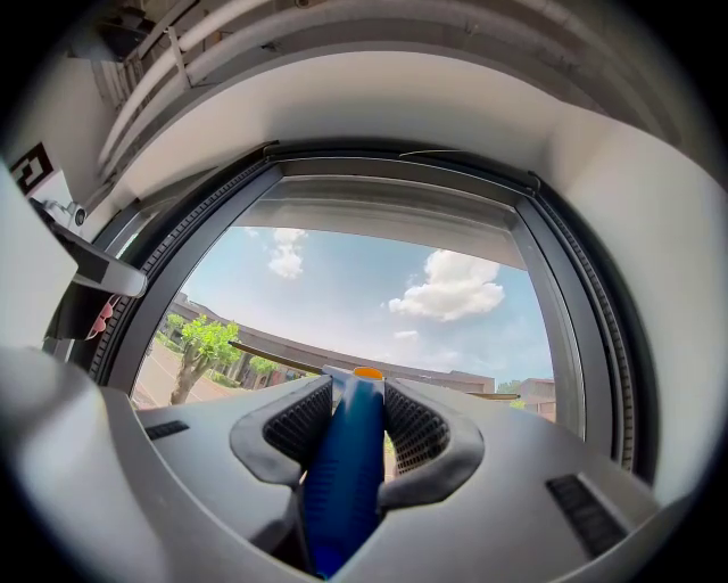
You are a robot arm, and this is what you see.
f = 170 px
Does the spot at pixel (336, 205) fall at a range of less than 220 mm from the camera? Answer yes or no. No.
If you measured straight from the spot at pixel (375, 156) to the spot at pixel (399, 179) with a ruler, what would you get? 110 mm.
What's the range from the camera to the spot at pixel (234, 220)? 363 mm.
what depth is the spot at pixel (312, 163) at 427 mm.
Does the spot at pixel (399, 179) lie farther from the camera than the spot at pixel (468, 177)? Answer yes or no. Yes.
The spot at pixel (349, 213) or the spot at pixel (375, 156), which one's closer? The spot at pixel (375, 156).
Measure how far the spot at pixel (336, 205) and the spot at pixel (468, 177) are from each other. 384 mm.
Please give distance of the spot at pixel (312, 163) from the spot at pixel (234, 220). 277 mm.
